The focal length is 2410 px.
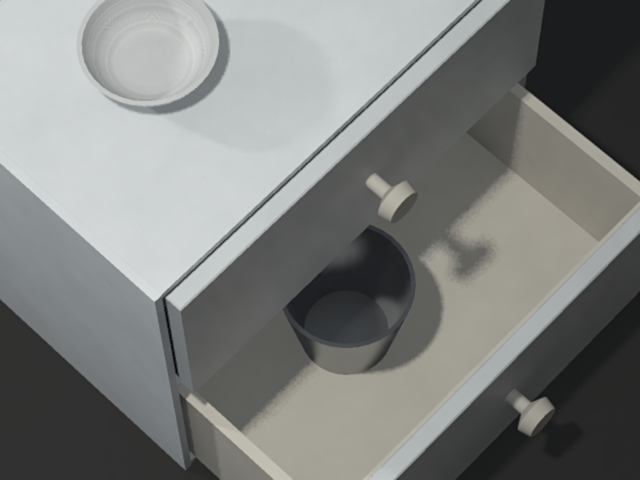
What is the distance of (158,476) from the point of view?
160.7cm

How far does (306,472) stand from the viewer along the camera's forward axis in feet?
5.243

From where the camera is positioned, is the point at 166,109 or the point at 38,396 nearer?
the point at 166,109

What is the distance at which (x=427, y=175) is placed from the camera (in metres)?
1.689

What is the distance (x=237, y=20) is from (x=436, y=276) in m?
0.306

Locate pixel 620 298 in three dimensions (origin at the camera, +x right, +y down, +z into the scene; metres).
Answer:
(0.202, 0.039, 1.618)

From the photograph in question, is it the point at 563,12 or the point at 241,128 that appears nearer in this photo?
the point at 241,128

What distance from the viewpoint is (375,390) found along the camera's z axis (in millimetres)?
1622

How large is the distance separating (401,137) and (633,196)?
19.8 centimetres

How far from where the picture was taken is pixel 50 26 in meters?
1.425

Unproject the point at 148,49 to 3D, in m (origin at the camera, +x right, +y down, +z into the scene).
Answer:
(-0.101, -0.112, 1.414)

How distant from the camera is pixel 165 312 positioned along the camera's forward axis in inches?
54.84

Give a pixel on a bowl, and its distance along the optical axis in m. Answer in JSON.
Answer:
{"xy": [147, 49], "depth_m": 1.414}

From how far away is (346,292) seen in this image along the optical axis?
1.648 m

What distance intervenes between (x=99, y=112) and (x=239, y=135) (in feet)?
0.273

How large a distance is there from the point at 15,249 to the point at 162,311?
0.598 ft

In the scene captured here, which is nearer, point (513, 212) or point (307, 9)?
point (307, 9)

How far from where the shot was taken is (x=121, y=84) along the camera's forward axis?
55.23 inches
